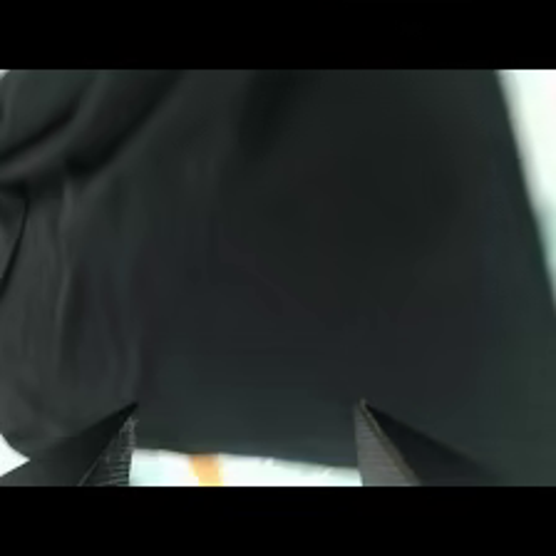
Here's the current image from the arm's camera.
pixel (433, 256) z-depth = 23.2 cm
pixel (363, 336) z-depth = 26.6 cm
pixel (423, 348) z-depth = 24.6 cm
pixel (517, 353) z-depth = 21.8 cm
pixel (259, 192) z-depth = 28.4 cm
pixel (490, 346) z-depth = 22.5 cm
